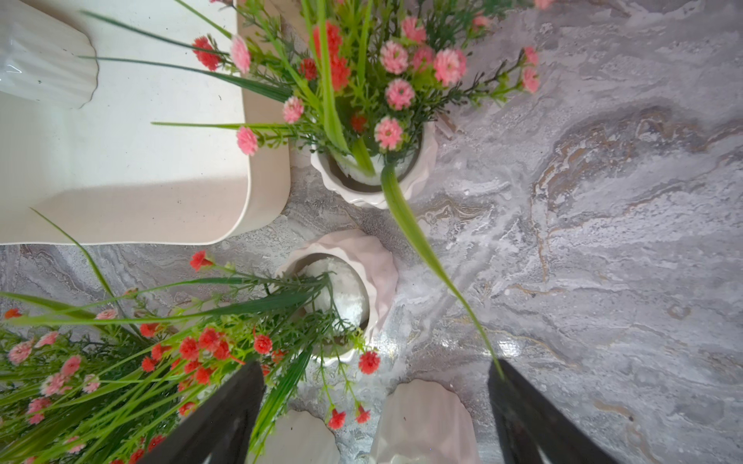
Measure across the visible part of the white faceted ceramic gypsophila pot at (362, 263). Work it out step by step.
Actual span ≈ 7.8 cm
Edges: (308, 243), (391, 304)
Apparent span = √((391 − 308)² + (304 − 243)²) = 103 px
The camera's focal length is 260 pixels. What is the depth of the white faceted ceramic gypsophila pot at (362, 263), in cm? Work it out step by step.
Depth = focal length × actual span / apparent span = 260 × 7.8 / 103 = 19.7 cm
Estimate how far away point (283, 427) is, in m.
0.276
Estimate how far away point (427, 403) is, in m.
0.228
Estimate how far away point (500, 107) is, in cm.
22.3
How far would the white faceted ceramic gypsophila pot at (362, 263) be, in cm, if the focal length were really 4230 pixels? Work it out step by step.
Depth = focal length × actual span / apparent span = 4230 × 7.8 / 103 = 320.3 cm
